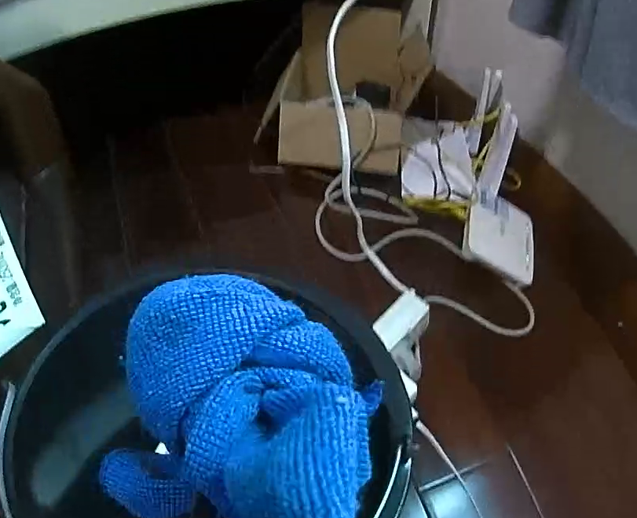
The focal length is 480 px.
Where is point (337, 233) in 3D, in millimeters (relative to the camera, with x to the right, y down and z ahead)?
(28, -38, 708)

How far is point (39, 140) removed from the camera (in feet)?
2.12

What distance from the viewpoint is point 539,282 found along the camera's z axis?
667mm

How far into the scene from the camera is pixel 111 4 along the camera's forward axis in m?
0.64

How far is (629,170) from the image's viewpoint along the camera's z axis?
0.60 meters

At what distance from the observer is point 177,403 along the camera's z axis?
10.0 centimetres

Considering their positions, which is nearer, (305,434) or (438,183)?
(305,434)

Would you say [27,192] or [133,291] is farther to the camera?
[27,192]

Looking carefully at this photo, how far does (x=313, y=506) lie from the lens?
69 millimetres

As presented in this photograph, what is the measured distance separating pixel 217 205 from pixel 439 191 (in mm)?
345

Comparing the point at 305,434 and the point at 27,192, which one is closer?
the point at 305,434

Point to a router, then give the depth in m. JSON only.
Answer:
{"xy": [500, 241], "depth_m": 0.661}

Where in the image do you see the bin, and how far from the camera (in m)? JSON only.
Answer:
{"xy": [22, 427], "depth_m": 0.240}

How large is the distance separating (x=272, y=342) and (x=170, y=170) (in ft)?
2.49

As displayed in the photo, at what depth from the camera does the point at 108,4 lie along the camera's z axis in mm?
643

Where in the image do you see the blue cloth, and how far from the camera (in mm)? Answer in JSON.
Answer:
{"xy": [249, 409], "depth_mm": 97}

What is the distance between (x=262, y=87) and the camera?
1.00m

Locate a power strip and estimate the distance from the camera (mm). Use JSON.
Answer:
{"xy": [398, 325], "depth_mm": 510}

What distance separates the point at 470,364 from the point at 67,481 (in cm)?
46.5

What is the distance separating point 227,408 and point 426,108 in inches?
37.75

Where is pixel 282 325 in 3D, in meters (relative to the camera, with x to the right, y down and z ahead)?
(-0.009, 0.016, 0.115)
